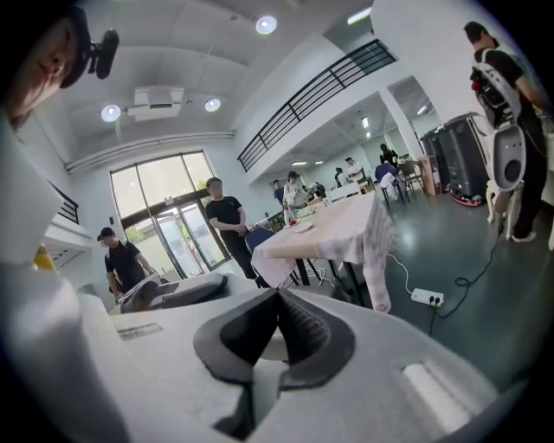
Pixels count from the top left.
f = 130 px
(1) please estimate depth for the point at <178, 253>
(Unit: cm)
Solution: 331.9
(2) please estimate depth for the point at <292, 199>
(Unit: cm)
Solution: 264.0
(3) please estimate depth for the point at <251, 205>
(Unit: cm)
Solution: 497.3
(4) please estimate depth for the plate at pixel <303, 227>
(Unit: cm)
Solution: 77.7
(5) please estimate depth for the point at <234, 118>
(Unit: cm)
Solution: 428.8
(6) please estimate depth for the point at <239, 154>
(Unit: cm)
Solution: 504.2
